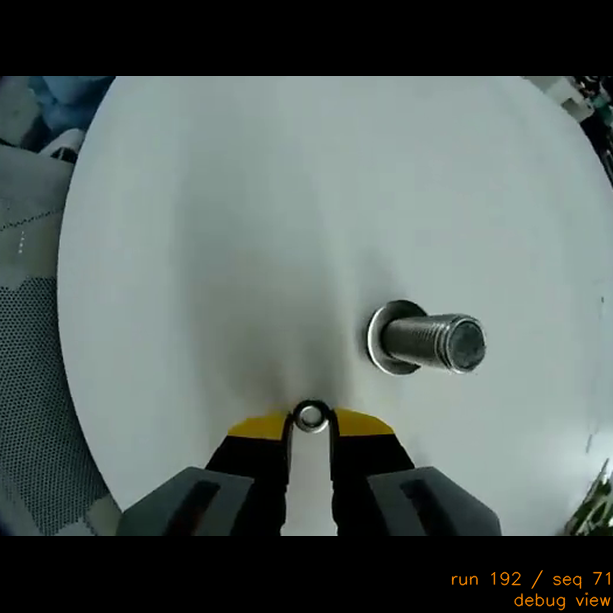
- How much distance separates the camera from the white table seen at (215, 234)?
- The camera sees the white table seen at (215, 234) at a depth of 126 mm.
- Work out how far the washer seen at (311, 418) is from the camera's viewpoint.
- The depth of the washer seen at (311, 418) is 121 mm.
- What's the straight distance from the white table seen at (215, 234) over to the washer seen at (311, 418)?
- Between the white table seen at (215, 234) and the washer seen at (311, 418), the distance is 113 mm.
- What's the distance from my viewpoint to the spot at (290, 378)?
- In this image, the depth of the spot at (290, 378) is roughly 123 mm.
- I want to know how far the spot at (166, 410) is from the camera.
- Measured from the camera, the spot at (166, 410) is 118 mm away.
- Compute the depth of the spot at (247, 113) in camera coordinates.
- The spot at (247, 113) lies at roughly 133 mm from the camera.
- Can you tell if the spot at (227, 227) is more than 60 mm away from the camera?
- Yes.
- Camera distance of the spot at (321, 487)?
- The spot at (321, 487) sits 118 mm from the camera.
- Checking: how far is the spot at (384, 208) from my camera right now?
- Measured from the camera, the spot at (384, 208) is 132 mm away.
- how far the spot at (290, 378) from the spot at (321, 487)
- The direct distance between the spot at (290, 378) and the spot at (321, 487) works out to 73 mm.
